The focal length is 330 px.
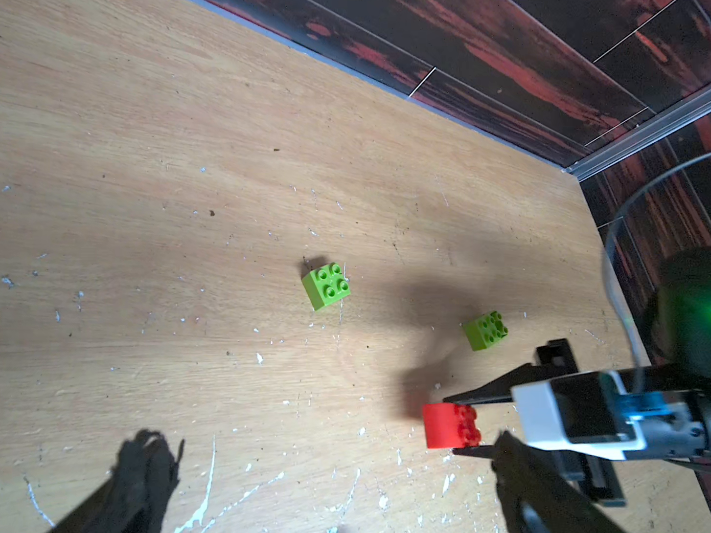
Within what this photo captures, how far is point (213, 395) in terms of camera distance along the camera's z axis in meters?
0.231

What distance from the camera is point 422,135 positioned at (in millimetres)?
506

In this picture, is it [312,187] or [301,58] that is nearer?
[312,187]

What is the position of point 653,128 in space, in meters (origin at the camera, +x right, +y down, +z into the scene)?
(0.587, -0.258, 0.708)

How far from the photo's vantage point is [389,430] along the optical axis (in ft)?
0.993

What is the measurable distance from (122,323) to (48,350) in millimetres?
41

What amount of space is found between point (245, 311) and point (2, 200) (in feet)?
0.579

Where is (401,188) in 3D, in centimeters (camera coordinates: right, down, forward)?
(5.8, -9.4, 43.6)

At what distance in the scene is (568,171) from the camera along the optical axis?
810mm

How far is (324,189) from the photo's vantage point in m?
0.360

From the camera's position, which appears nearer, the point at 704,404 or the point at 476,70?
the point at 704,404

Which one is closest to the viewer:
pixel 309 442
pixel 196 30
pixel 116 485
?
pixel 116 485

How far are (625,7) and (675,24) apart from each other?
0.109m

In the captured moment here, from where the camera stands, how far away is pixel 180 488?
0.665ft

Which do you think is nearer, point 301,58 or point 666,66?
point 301,58

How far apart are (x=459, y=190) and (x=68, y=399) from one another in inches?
19.48

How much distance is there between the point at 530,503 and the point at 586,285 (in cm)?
66.8

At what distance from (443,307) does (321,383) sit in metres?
0.184

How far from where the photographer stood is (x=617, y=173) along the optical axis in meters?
0.766

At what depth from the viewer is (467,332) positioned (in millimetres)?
403

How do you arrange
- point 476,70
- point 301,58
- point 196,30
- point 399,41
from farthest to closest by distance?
point 476,70, point 399,41, point 301,58, point 196,30

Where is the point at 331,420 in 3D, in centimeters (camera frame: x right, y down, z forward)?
(-2.1, 12.1, 27.5)

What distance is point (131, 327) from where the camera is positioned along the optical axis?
0.216 m
